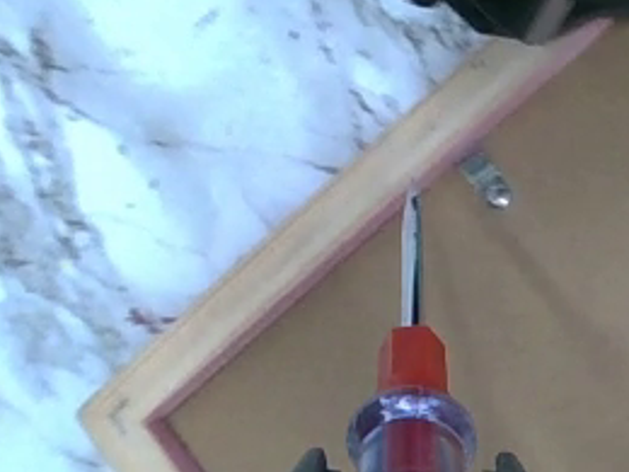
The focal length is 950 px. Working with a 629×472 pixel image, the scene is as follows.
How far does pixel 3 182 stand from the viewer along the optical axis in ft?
1.01

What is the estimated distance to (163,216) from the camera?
288 millimetres

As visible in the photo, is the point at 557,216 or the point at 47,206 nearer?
the point at 557,216

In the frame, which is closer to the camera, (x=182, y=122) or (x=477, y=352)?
(x=477, y=352)

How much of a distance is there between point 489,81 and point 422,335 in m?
0.10

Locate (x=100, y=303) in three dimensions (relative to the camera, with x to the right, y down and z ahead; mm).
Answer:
(-62, 21, 290)

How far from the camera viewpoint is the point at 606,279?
232mm

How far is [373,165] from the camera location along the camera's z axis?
24.7 cm

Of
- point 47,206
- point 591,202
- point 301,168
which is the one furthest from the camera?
point 47,206

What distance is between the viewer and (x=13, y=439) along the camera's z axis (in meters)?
0.29

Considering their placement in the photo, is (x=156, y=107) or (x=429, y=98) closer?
(x=429, y=98)

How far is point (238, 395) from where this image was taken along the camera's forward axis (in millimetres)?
260

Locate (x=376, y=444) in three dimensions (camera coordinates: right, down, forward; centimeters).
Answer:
(0.9, 3.1, 14.2)

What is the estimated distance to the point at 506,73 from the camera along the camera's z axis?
0.24 metres

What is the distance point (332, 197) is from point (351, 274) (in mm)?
21

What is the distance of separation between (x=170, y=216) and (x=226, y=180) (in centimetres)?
2.0

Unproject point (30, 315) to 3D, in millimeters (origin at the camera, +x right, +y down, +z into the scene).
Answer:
(-83, 25, 298)

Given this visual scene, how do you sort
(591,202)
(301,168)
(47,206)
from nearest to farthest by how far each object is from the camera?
(591,202), (301,168), (47,206)

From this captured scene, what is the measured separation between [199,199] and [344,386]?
0.237 feet

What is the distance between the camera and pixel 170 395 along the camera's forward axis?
257 millimetres

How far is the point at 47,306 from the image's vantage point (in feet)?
0.97

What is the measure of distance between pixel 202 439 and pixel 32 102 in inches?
4.63

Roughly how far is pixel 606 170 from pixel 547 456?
0.242 ft
